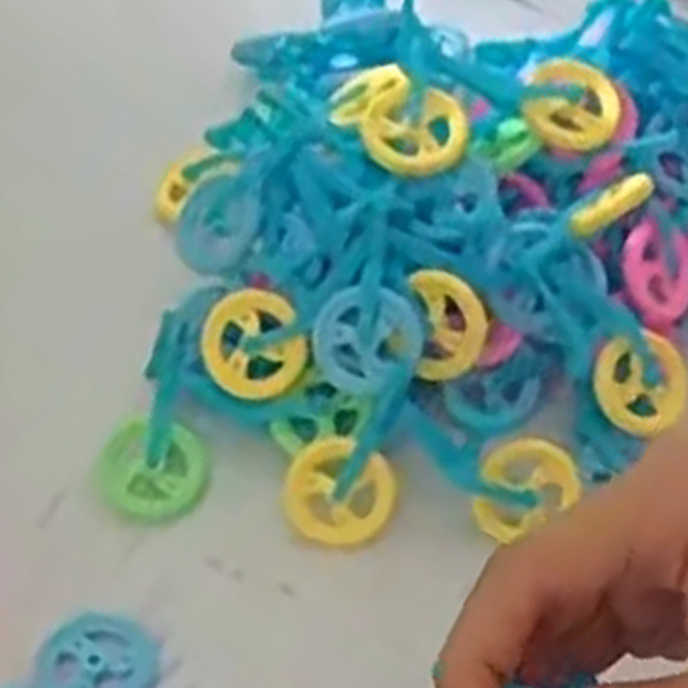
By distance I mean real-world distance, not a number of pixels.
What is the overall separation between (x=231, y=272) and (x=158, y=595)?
93mm

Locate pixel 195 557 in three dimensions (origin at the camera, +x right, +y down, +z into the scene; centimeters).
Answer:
(-4.0, 5.8, 39.3)

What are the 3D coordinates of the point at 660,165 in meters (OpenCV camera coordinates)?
(0.097, -0.054, 0.445)

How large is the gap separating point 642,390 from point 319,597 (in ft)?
0.353

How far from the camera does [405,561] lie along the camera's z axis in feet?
1.280

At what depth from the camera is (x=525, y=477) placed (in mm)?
390

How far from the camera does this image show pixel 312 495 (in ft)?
1.288

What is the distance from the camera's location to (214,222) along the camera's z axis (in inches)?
16.37

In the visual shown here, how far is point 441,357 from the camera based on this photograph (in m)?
0.399

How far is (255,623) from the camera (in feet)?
1.240

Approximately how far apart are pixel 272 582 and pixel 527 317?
0.101 meters

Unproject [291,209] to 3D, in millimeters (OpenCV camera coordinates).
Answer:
(-14, -37, 411)

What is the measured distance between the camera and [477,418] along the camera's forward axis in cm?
42.0

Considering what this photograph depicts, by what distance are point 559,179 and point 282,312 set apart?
0.318 feet

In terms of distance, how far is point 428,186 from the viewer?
40.8 centimetres

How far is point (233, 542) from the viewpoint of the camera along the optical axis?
0.396m

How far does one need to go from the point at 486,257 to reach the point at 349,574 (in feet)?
0.309
